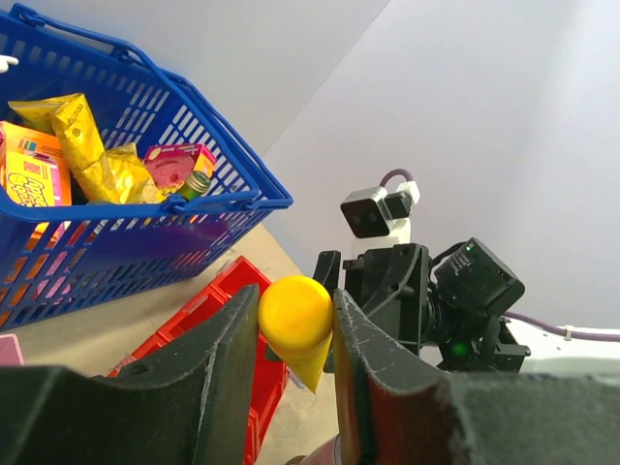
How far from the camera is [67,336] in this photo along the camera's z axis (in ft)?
1.320

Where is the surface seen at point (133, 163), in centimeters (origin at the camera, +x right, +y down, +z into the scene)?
(-25.9, -10.2, 53.2)

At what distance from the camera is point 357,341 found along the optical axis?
0.092 m

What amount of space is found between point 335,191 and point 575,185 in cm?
48.8

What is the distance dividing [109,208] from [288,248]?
0.676m

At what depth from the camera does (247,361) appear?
0.090 metres

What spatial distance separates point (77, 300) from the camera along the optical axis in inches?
15.69

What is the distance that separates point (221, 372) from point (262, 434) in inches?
16.56

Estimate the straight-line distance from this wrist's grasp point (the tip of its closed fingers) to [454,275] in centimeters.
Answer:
24.8

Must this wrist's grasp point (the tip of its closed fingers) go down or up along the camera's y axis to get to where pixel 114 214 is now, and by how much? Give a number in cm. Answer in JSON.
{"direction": "up", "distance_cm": 4.1}

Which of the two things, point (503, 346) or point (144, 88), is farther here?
point (144, 88)

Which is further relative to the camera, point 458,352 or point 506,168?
point 506,168

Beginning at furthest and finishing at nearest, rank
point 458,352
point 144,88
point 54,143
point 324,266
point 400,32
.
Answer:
1. point 400,32
2. point 144,88
3. point 54,143
4. point 458,352
5. point 324,266

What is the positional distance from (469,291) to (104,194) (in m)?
0.427

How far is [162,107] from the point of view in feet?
1.999

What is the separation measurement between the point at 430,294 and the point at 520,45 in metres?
0.646

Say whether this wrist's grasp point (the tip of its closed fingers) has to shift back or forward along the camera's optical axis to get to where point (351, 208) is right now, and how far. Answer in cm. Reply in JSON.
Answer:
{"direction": "forward", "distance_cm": 19.9}

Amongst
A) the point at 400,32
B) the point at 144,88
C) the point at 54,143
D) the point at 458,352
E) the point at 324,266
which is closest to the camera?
the point at 324,266

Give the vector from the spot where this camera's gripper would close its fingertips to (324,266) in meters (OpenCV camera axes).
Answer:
(0.015, 0.004, 0.199)

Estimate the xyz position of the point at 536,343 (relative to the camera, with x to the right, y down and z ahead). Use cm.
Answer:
(22.9, 11.2, 38.9)

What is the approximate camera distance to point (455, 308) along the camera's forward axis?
1.201 ft

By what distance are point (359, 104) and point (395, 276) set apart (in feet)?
2.206

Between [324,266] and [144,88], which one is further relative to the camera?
[144,88]

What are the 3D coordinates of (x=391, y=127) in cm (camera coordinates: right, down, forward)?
(16.9, -24.2, 84.4)

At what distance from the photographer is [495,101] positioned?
758 mm

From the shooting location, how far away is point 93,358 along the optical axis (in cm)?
40.5

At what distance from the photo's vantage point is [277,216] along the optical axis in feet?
3.174
